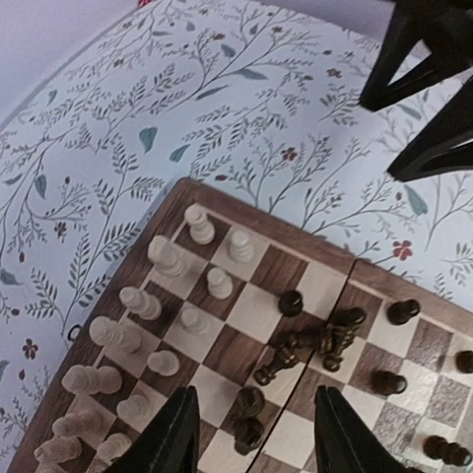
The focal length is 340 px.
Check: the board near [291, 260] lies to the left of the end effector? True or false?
false
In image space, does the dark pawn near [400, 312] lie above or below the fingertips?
above
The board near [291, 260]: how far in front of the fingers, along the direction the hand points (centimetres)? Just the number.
13.1
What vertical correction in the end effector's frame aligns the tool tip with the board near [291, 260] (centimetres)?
down by 2.6
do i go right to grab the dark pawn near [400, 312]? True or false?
true
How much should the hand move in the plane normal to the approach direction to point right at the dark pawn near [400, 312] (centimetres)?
right by 8.8, then down by 4.0
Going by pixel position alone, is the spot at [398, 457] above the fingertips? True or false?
false
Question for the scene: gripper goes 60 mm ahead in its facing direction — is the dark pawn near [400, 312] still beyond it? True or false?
true
